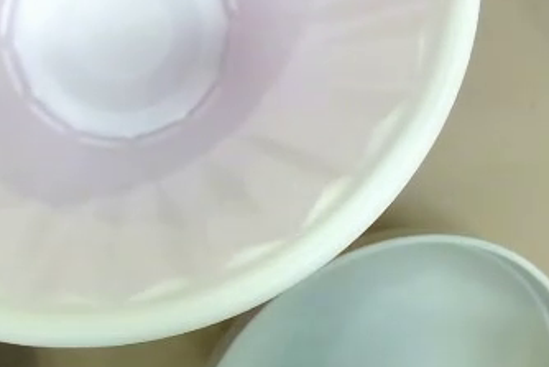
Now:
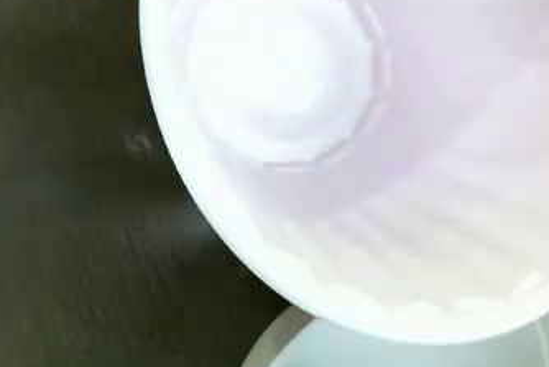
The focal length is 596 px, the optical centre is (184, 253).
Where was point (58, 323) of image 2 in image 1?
out of view
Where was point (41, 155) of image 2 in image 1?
out of view
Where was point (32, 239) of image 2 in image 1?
out of view
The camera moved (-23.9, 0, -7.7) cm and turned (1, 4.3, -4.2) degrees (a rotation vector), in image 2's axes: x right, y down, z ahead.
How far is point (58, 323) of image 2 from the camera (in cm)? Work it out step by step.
Same point in image 1: out of view, so can't triangulate
Estimated depth ≈ 19.8 cm
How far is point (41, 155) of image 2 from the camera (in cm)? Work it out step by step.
Same point in image 1: out of view, so can't triangulate
Estimated depth ≈ 18.1 cm
